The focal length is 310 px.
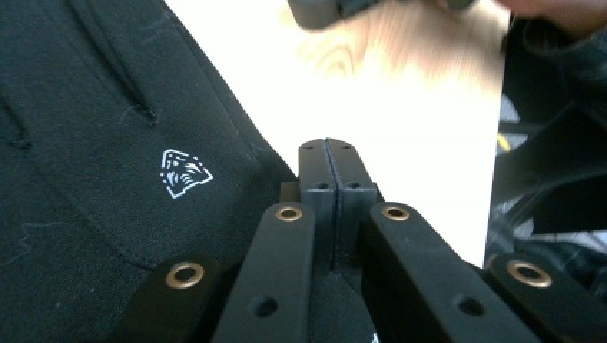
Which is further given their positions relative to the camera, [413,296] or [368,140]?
[368,140]

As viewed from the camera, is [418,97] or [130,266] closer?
[130,266]

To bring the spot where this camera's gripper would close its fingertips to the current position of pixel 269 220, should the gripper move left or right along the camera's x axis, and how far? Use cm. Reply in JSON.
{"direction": "left", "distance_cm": 1.8}

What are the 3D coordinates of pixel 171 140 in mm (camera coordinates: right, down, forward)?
(-52, -12, 121)

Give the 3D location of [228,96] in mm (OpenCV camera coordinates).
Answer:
(-33, -33, 134)

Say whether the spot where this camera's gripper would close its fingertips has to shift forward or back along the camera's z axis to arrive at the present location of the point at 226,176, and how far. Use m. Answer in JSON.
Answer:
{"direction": "forward", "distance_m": 0.019}

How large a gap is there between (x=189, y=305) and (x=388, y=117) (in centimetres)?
14.3

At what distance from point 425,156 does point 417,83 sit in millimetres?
50

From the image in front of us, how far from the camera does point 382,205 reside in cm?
8.2

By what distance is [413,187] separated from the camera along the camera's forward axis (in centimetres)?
15.9

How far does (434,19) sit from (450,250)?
0.216m

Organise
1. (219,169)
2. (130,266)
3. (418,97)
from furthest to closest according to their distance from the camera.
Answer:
(418,97), (219,169), (130,266)

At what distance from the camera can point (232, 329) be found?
0.047 m

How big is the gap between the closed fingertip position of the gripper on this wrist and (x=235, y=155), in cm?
4.8

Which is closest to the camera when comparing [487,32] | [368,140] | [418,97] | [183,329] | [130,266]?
[183,329]

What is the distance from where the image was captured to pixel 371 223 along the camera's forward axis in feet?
0.248

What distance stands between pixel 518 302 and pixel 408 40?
0.612ft

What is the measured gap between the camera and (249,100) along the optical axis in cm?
13.6

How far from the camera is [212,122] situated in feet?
0.453

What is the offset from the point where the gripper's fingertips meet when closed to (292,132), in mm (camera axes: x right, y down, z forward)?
(-15, -20, 28)

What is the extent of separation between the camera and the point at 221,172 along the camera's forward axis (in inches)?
5.23

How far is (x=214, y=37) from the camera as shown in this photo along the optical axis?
13.9 centimetres

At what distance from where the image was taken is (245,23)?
0.149 meters

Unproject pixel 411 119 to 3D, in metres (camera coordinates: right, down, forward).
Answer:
(0.062, -0.030, 0.177)

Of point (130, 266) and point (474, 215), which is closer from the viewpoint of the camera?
point (130, 266)

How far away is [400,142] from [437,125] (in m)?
0.036

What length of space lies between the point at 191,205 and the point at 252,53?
0.250 ft
